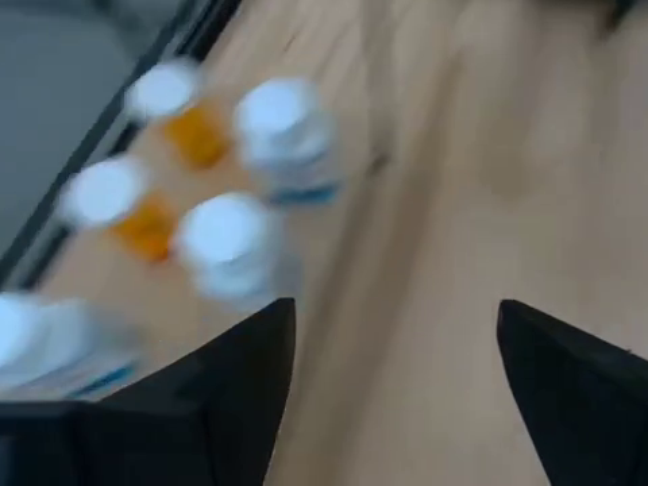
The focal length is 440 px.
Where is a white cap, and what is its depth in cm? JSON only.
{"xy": [105, 189], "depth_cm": 25.3}
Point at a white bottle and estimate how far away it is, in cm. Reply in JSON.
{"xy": [285, 127], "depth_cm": 24.1}
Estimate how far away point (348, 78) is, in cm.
42.7
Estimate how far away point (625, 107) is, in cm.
37.9
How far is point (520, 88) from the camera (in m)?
0.400
